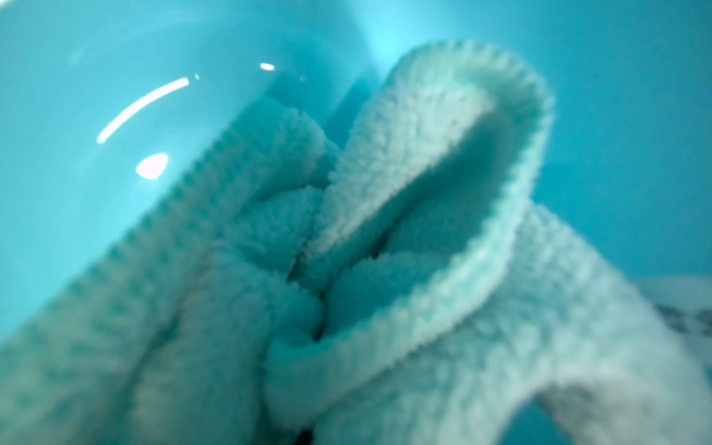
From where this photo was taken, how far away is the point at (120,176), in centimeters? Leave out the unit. 7
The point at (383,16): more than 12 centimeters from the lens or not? no
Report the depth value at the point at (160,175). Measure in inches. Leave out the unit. 3
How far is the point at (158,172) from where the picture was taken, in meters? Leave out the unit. 0.08
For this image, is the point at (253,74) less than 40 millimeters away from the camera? no
